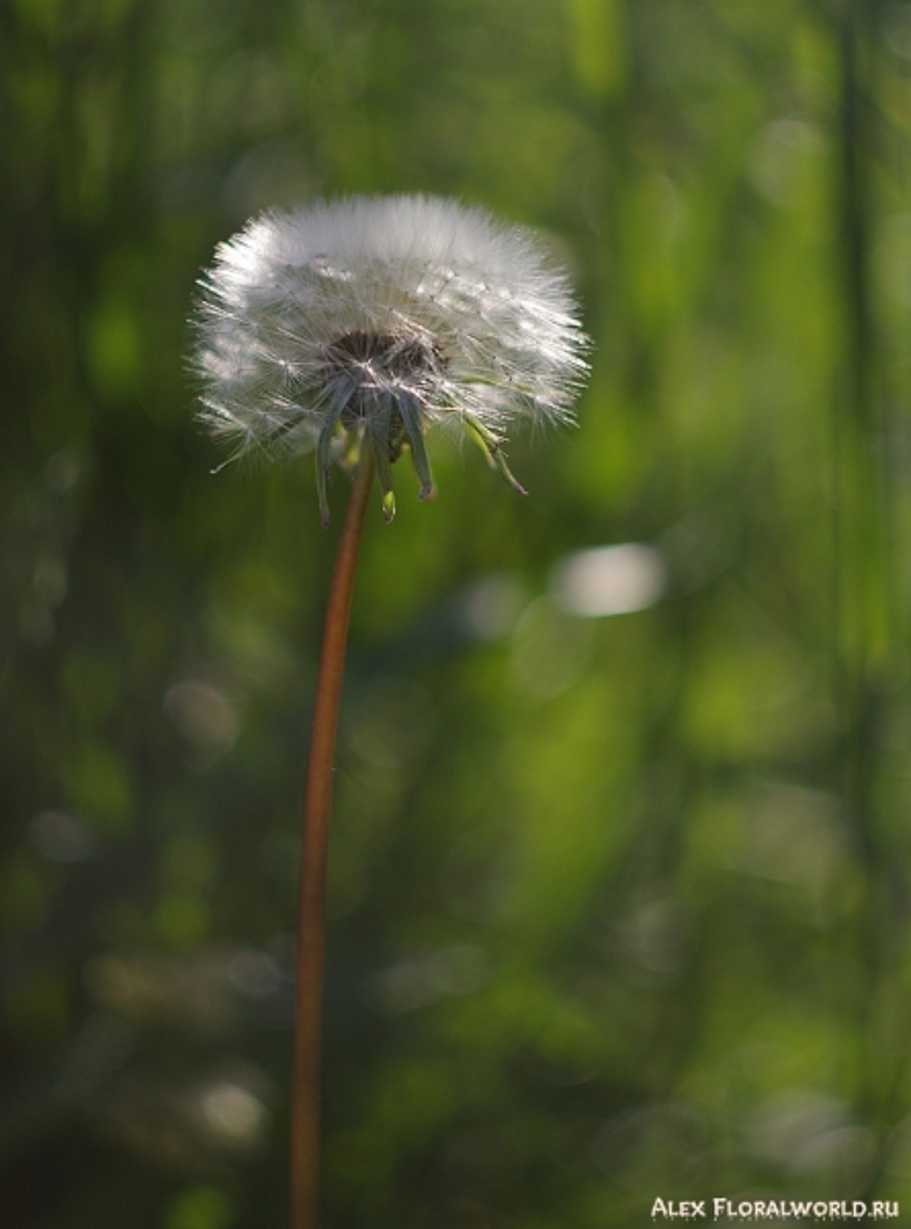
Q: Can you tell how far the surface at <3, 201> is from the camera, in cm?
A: 29 cm
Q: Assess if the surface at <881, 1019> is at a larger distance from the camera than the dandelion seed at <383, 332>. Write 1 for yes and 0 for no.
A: 1
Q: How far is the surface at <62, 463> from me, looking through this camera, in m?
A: 0.28 m
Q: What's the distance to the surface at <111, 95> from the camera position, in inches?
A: 12 in
